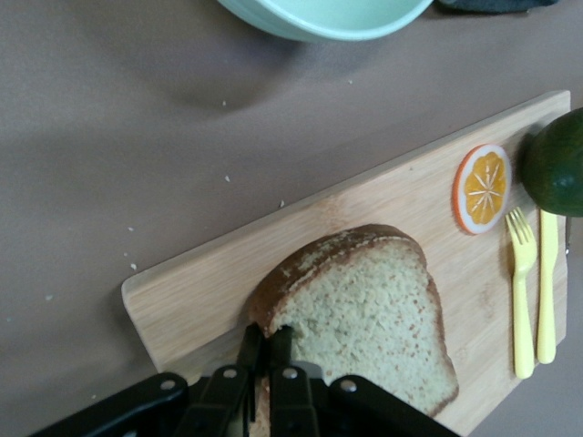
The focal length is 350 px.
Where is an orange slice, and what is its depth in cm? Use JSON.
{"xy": [483, 188], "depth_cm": 22.3}
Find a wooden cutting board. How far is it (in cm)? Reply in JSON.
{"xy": [383, 209], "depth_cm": 19.1}
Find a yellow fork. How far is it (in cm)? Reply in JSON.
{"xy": [521, 291], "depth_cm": 27.1}
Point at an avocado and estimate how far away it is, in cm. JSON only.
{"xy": [557, 164], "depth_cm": 20.8}
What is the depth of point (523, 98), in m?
0.260
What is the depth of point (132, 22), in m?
0.130
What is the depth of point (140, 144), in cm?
13.9
